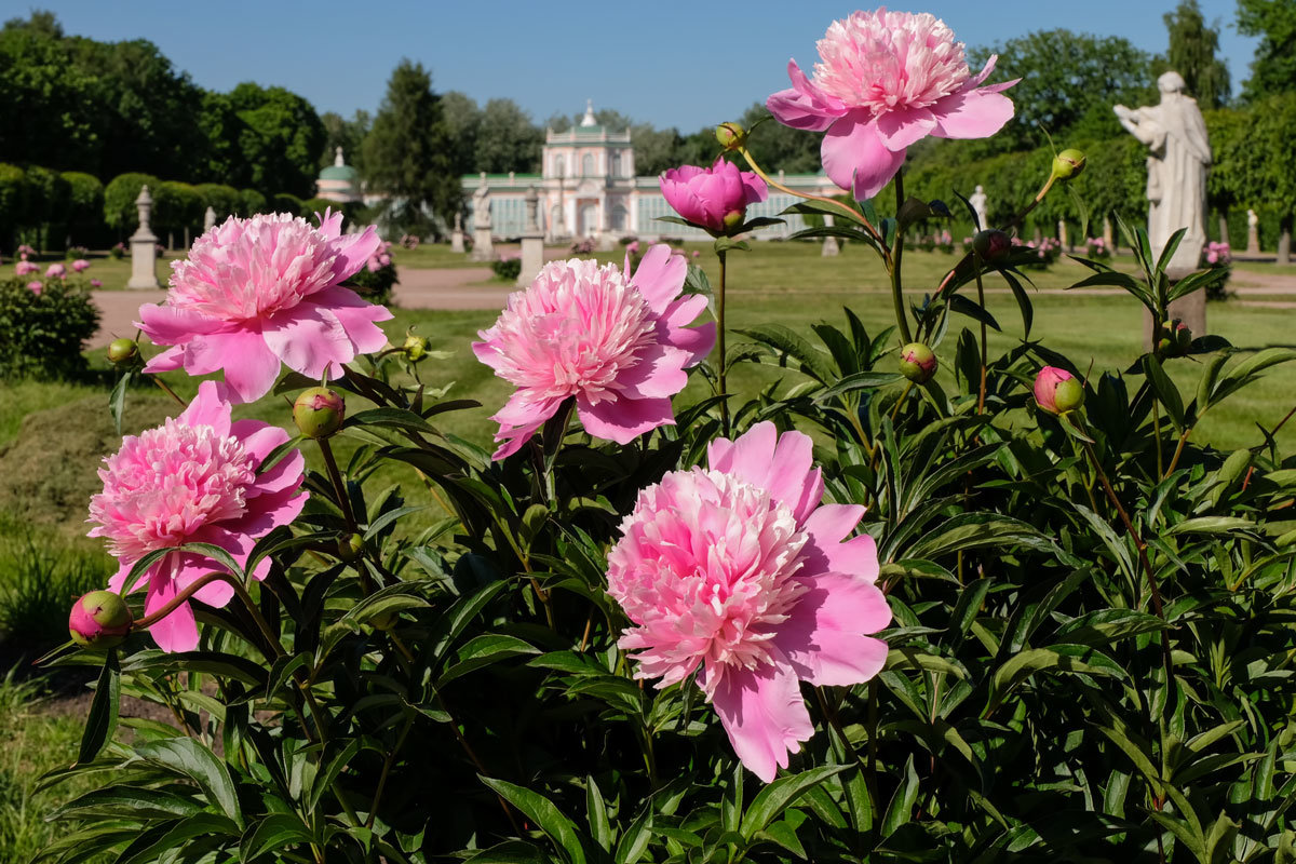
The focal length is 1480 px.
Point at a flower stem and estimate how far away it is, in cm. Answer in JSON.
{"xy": [720, 343], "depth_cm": 78.4}
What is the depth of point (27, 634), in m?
0.901
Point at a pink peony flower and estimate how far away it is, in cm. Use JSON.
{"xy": [751, 589], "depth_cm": 75.8}
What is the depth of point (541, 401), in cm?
77.0
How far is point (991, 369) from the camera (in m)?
0.796
